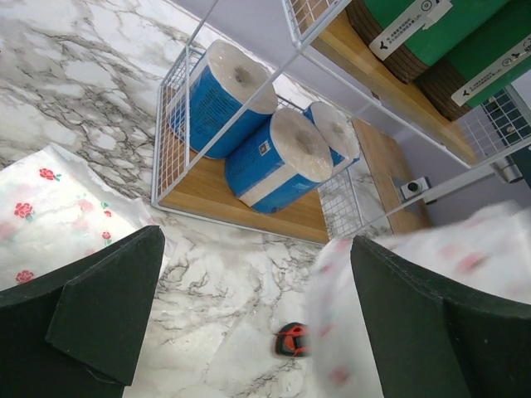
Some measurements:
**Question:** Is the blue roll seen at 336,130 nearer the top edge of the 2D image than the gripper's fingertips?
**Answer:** Yes.

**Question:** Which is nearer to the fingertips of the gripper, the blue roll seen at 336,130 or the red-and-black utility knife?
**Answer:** The red-and-black utility knife.

